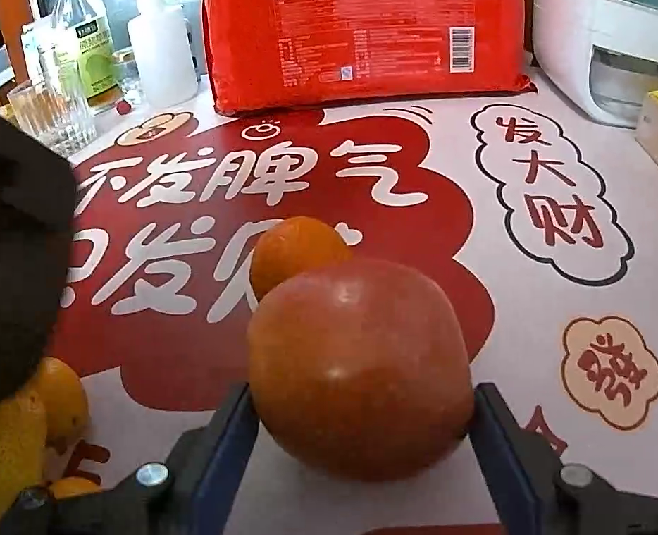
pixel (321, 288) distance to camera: 10.6 cm
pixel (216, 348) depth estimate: 17.9 cm
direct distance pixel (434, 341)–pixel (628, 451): 10.0 cm
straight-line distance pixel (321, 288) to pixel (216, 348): 9.1 cm
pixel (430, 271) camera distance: 19.9 cm
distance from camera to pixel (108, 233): 25.5 cm
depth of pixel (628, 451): 11.9 cm
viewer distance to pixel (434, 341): 9.8 cm
